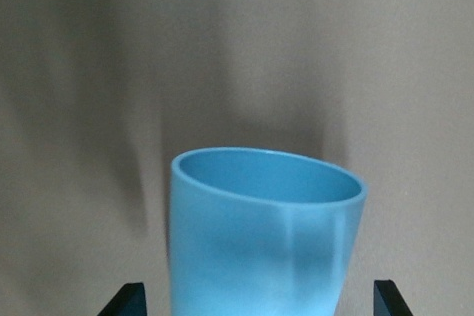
Move the jaws to point at the light-blue cup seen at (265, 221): how far each way in inches?
Right: 0.1 inches, then up: 1.6 inches
